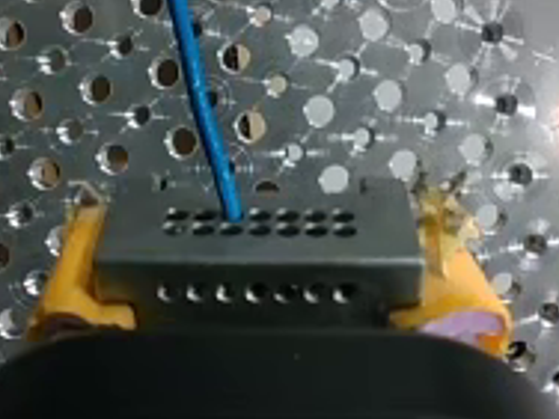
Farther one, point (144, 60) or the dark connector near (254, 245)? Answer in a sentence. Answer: Between the dark connector near (254, 245) and point (144, 60), the one that lies farther from the camera is point (144, 60).
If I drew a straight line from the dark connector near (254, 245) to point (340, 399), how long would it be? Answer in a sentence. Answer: A straight line from the dark connector near (254, 245) to point (340, 399) would be 3.8 centimeters long.
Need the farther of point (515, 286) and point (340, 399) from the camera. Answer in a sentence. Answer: Checking point (515, 286) against point (340, 399), the farther from the camera turns out to be point (515, 286).
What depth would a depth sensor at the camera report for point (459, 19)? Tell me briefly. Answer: The distance from the camera to point (459, 19) is 24.4 centimeters.
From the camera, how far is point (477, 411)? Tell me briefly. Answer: The camera's distance to point (477, 411) comes out to 8.0 centimeters.
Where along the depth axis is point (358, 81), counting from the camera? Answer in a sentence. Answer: Relative to the camera, point (358, 81) sits at a depth of 24.7 centimeters.
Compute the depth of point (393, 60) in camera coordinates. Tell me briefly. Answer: The z-distance from the camera to point (393, 60) is 24.6 centimeters.
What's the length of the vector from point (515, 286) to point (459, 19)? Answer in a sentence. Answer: Measured point to point, point (515, 286) and point (459, 19) are 7.7 centimeters apart.
